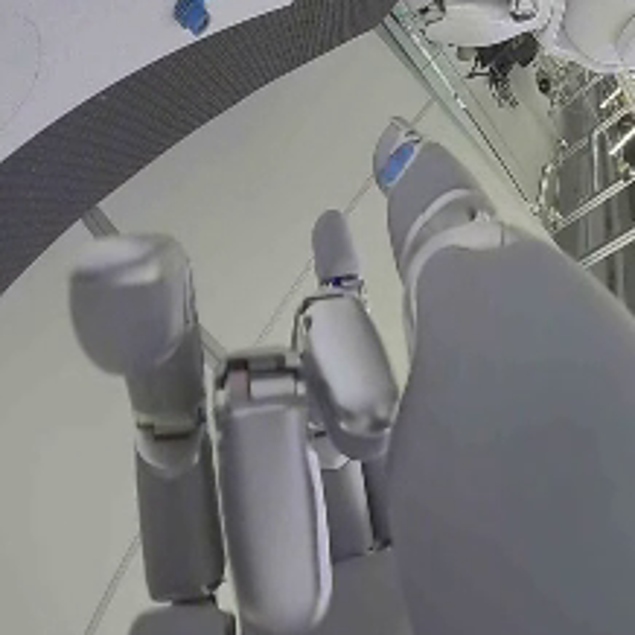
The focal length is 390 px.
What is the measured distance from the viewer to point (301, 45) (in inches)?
20.95

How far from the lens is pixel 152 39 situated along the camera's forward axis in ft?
0.869

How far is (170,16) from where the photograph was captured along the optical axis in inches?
10.19

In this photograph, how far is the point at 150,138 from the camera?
0.393 m

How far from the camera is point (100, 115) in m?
0.293
